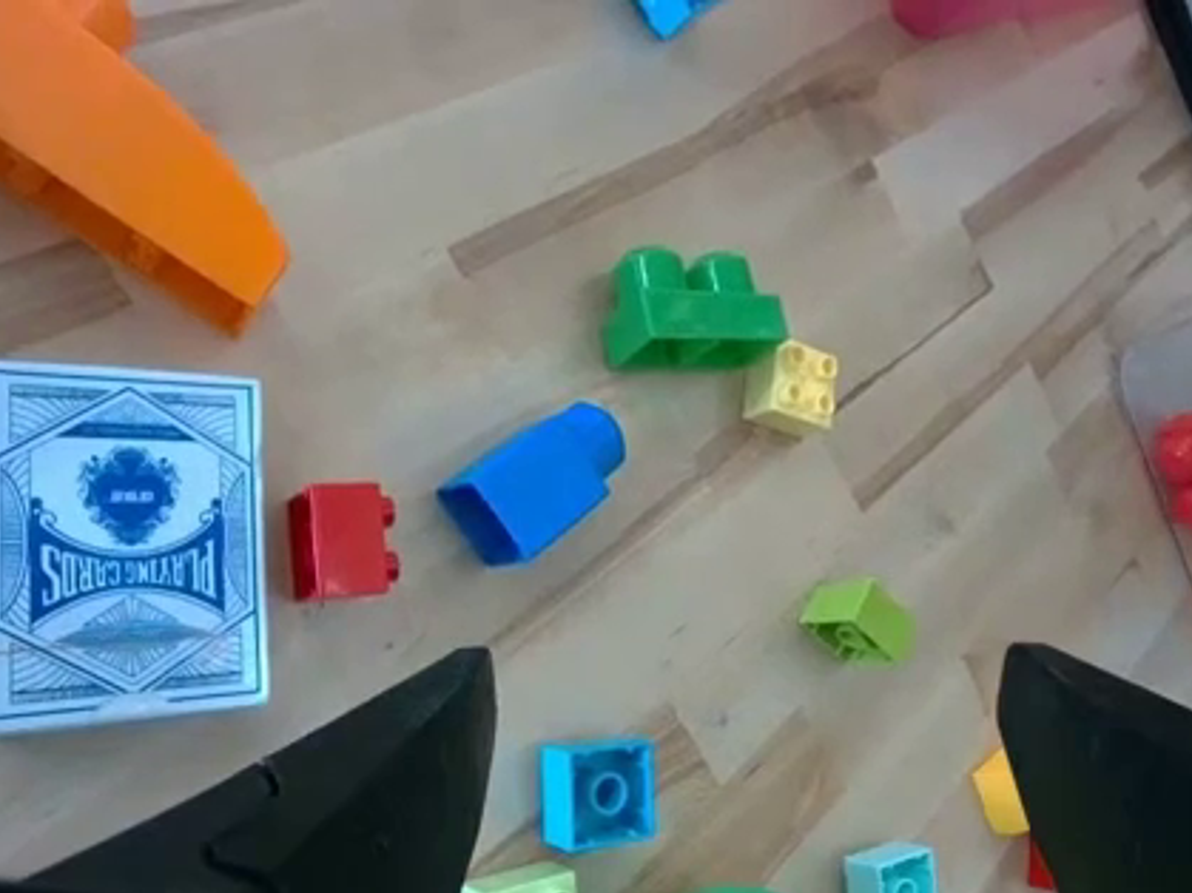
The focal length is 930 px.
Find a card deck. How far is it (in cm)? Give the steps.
Pixel: (118, 541)
Opposite edges: (120, 368), (120, 720)
Apparent size = 720 - 368 = 352 px
Actual size ≈ 9.1 cm
Distance = focal length × actual size / apparent size = 930 × 9.1 / 352 = 24.0 cm
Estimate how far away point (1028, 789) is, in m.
0.100
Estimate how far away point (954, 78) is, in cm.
48.1
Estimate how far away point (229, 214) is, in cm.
24.7
